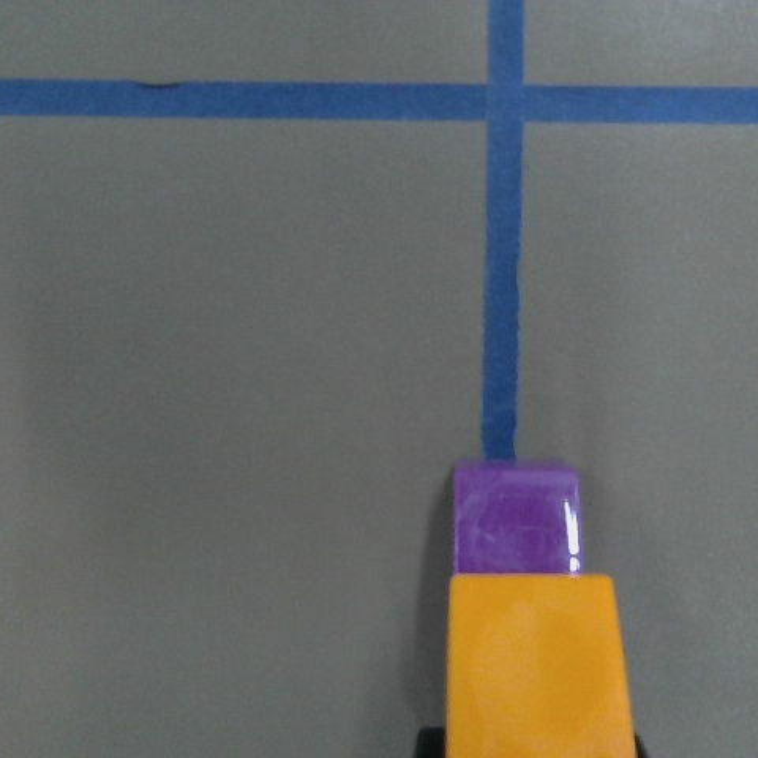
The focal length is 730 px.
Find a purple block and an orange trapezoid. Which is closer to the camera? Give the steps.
Purple block: at (514, 518), depth ~ 17.8 cm
Orange trapezoid: at (532, 665), depth ~ 13.6 cm
Comparison: 13.6 < 17.8
Answer: orange trapezoid
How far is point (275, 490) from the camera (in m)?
0.204
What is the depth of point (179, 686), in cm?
20.6
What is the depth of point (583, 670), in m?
0.136
